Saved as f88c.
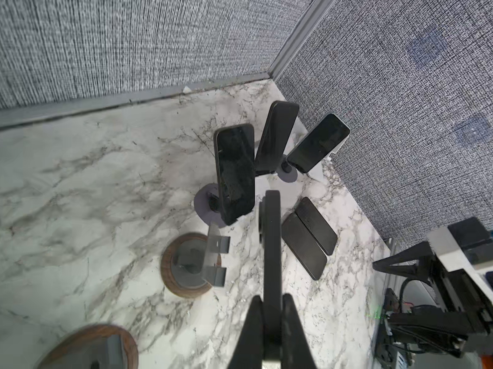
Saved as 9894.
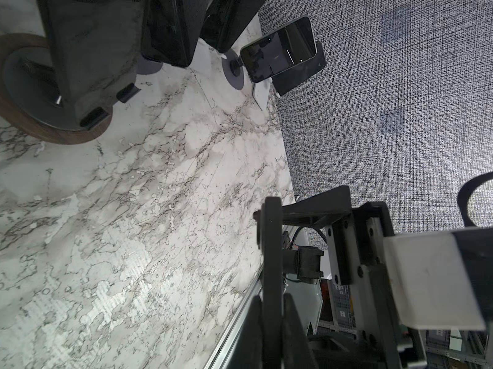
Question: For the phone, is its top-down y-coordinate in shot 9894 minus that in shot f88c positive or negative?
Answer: Negative.

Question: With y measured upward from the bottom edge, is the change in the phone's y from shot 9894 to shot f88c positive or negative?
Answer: Negative.

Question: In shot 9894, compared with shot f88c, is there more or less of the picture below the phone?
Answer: More.

